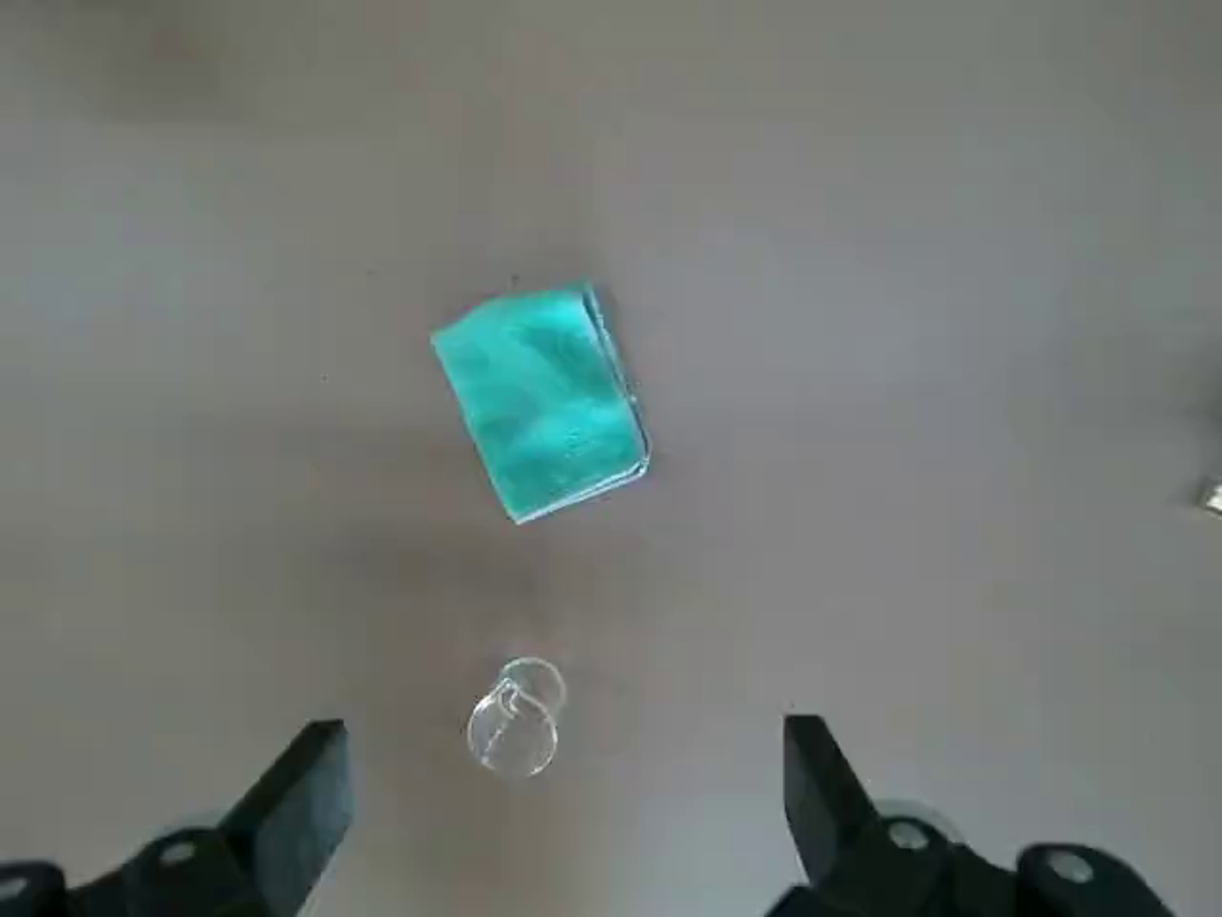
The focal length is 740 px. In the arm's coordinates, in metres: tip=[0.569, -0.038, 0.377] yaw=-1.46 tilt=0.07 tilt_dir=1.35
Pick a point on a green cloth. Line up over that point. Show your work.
Green cloth: at (531, 367)
Spot straight below the gripper: (636, 488)
Error right in the picture ~ -0.070 m
Error up in the picture ~ 0.085 m
Picture right, in the arm's axes = (cos(yaw), sin(yaw)) = (cos(-1.46), sin(-1.46)) = (0.111, -0.994)
Picture up, in the arm's axes = (-sin(yaw), cos(yaw)) = (0.994, 0.111)
Move = error right * picture right + error up * picture up = -0.070 * (0.111, -0.994) + 0.085 * (0.994, 0.111) = (0.077, 0.079) m
New position = tip + move = (0.569, -0.038) + (0.077, 0.079) = (0.646, 0.041) m
Length of the move = sqrt(0.077**2 + 0.079**2) = 0.110 m
Lined up before the move (within 0.02 m)? 0.110 >= 0.02, so no
